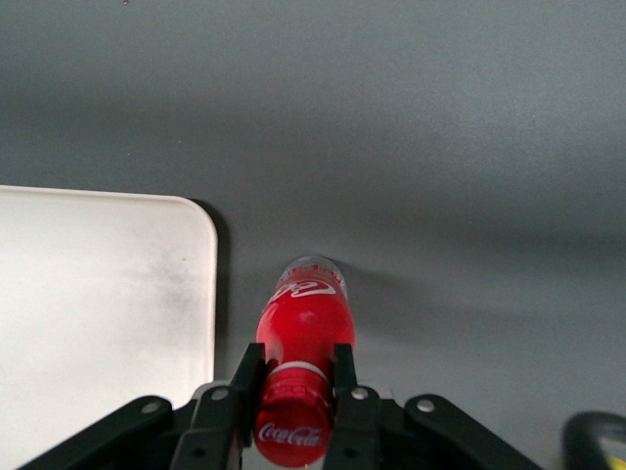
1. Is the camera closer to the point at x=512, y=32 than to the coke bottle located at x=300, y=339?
No.
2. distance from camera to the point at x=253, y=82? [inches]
11.2 inches.
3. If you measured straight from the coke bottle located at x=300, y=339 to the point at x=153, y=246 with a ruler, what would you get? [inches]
7.5 inches.
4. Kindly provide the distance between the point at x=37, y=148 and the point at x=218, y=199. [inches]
5.8 inches.
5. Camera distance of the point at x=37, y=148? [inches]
11.6 inches.
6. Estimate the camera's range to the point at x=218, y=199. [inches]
11.7 inches.
